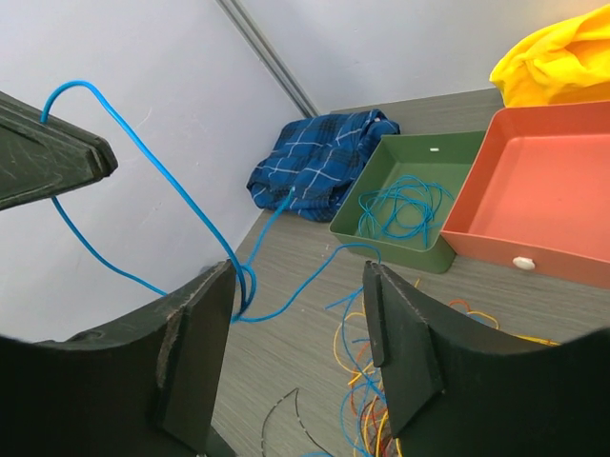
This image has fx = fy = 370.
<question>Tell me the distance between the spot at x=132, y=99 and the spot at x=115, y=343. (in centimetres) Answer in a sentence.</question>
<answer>The spot at x=115, y=343 lies at a distance from the spot at x=132, y=99 of about 74.8cm.</answer>
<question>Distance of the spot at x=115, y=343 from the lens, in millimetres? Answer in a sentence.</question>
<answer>The spot at x=115, y=343 lies at roughly 65mm from the camera.</answer>
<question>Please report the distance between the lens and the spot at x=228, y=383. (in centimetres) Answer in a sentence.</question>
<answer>The range from the camera to the spot at x=228, y=383 is 59.0cm.</answer>
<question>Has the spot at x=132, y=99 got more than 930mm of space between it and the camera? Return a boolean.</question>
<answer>false</answer>
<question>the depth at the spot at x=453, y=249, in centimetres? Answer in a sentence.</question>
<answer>The camera is separated from the spot at x=453, y=249 by 47.6cm.</answer>
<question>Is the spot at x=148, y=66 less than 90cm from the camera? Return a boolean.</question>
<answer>true</answer>
